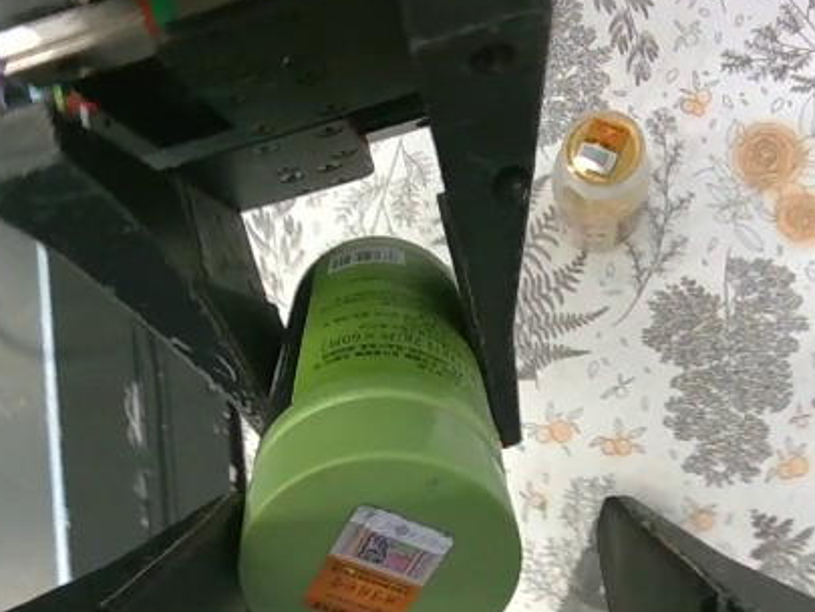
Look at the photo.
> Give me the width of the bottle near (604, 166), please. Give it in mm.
That'd be about 47 mm.
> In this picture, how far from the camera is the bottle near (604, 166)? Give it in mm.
It's 374 mm away.
